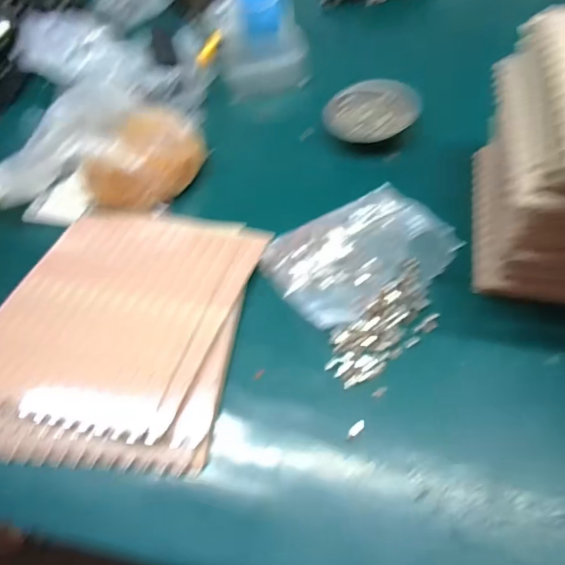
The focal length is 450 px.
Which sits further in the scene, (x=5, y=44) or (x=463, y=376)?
(x=5, y=44)

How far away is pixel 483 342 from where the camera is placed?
47.1 cm

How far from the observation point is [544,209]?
1.274 ft

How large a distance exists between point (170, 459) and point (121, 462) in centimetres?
4.7

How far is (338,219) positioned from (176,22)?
0.56 m

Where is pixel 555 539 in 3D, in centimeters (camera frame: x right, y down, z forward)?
(23.4, 22.0, 35.8)

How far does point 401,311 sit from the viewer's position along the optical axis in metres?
0.50

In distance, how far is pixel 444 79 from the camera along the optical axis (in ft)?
3.68

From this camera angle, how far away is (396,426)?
42.7 cm

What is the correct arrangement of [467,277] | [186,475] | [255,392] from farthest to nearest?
[467,277], [255,392], [186,475]

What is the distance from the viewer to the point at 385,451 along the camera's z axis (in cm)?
41.4

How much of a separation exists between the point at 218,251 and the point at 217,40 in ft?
1.62

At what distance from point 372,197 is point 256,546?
1.465 ft

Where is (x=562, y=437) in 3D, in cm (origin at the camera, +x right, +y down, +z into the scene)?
(27.0, 15.0, 40.8)

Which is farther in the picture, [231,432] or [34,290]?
[34,290]

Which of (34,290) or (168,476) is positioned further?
(34,290)

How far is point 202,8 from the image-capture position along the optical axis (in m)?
0.88

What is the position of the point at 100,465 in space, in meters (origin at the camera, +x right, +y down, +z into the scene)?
(-0.176, 0.178, 0.432)

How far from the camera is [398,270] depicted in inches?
21.00

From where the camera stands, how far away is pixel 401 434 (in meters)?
0.42

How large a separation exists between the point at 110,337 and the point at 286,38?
0.62 m

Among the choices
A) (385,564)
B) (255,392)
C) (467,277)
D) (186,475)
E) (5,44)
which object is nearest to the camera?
(385,564)

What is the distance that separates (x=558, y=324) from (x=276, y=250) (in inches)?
13.24
